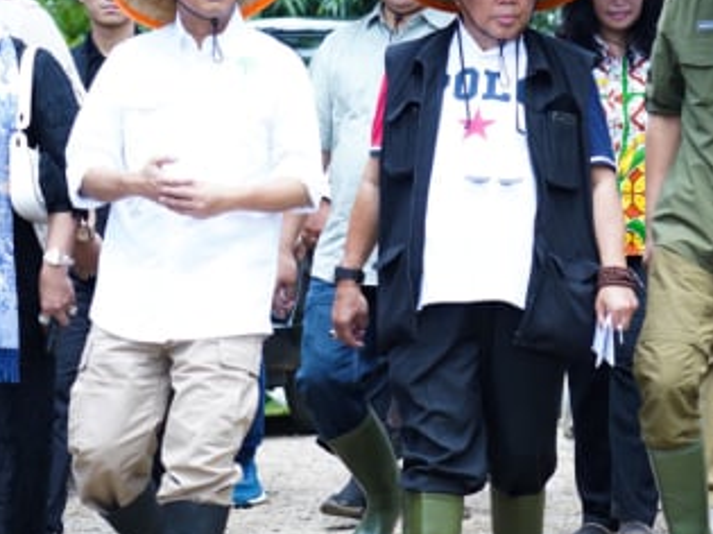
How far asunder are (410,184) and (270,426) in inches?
323

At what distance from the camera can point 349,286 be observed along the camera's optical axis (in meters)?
6.95

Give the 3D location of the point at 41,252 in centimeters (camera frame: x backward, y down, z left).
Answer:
(-685, -4, 93)

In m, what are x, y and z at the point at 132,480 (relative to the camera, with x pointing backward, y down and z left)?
(-6.59, 0.61, 0.64)

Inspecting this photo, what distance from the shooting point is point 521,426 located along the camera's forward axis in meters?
6.75

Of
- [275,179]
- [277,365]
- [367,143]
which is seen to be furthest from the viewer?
[277,365]

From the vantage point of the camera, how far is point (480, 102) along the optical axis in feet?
22.2

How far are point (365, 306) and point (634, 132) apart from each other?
2.19 meters

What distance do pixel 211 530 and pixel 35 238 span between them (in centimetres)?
108

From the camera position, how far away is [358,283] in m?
6.97

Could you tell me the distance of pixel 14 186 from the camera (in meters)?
6.60

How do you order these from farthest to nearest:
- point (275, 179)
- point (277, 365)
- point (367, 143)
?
1. point (277, 365)
2. point (367, 143)
3. point (275, 179)

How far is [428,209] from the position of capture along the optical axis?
6.70 meters

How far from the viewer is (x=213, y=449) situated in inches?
250

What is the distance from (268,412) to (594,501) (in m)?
7.57

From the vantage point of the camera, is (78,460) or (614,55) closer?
(78,460)

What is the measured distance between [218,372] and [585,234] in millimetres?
1187

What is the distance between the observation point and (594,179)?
6.82 meters

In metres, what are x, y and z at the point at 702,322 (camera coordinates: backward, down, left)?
(-6.79, 0.16, -1.02)

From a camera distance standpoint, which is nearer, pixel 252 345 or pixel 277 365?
pixel 252 345

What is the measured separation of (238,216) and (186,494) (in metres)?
0.80

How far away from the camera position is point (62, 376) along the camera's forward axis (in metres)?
8.63

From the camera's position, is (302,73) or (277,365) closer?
(302,73)
